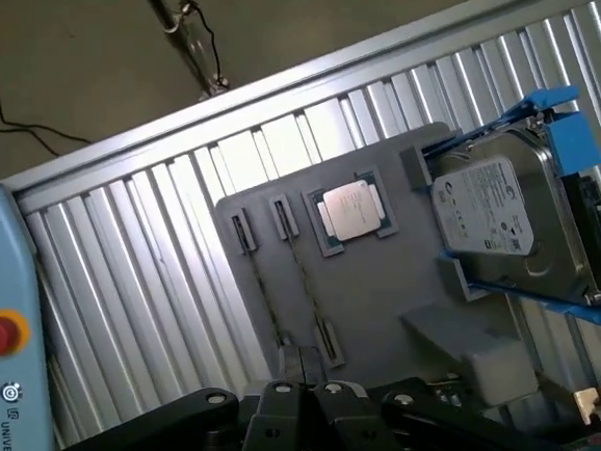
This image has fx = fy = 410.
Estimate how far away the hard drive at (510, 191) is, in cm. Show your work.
Actual size ≈ 9.9 cm
Edge pixels: (495, 132), (538, 295)
Size in pixels = sqrt((538 - 495)^2 + (295 - 132)^2) = 169 px
Distance = focal length * actual size / size in pixels = 410 * 9.9 / 169 = 24.0 cm
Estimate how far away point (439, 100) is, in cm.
34.9
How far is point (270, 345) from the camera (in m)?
0.354
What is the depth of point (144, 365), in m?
0.362
